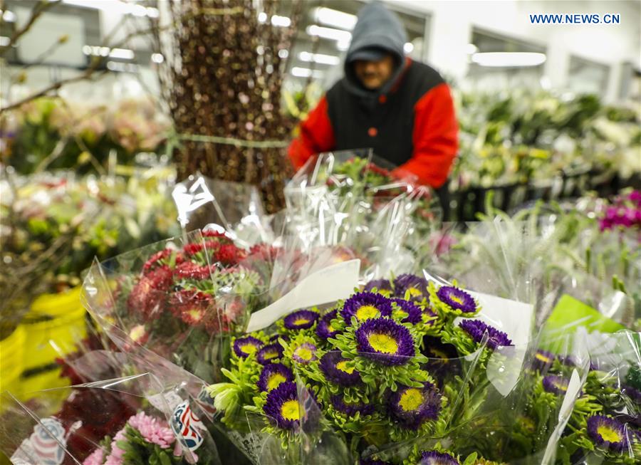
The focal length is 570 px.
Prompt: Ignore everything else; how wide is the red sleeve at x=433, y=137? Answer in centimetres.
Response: Maybe 16 cm.

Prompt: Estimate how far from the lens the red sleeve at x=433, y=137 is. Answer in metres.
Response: 1.97 m, roughly.

